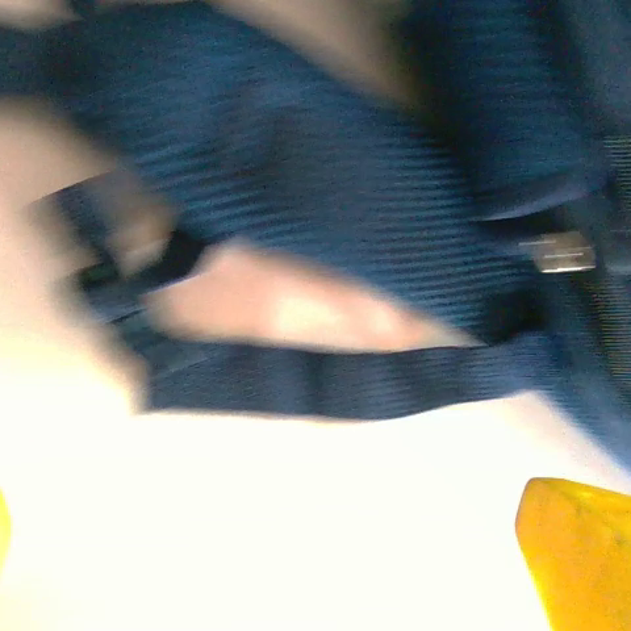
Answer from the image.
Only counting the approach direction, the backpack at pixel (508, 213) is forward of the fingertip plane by 8 cm.
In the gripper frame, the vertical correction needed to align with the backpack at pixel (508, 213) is 3 cm up.
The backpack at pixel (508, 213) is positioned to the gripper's right.
